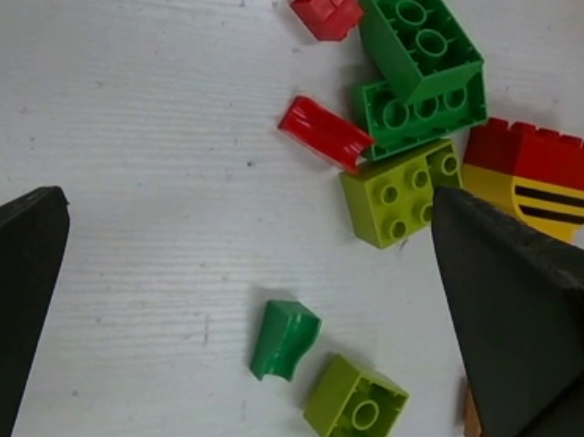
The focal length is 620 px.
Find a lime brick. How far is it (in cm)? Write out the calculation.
Pixel: (400, 194)
Edge pixels: (349, 216), (456, 179)
Apparent span = √((456 - 349)² + (216 - 179)²) = 113 px
Real span ≈ 4.9 cm
Distance from the camera = focal length · real span / apparent span = 620 · 4.9 / 113 = 26.9 cm
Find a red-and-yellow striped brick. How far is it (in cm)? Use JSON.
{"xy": [540, 183], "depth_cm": 27.2}
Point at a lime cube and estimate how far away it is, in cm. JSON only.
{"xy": [356, 406], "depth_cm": 25.9}
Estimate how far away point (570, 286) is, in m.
0.084
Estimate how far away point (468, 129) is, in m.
0.291
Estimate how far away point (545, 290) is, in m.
0.090
